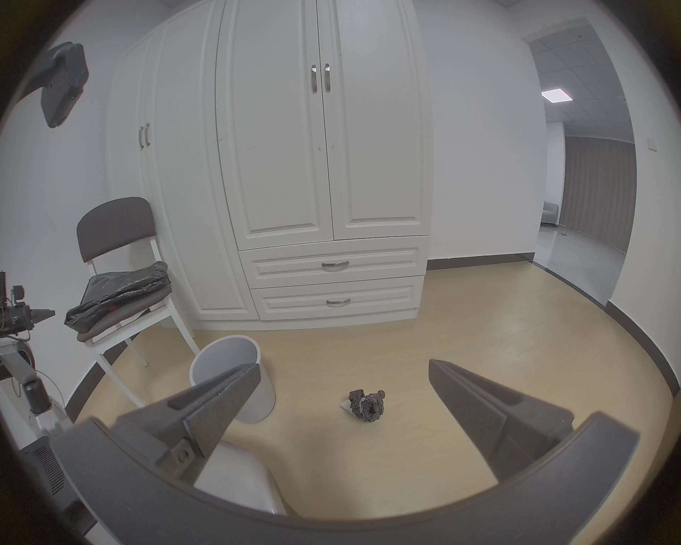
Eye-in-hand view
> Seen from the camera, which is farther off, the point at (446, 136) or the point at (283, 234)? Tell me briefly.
The point at (446, 136) is more distant.
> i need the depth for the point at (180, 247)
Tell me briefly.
Somewhere near 671 millimeters.
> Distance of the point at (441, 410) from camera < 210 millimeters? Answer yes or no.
no
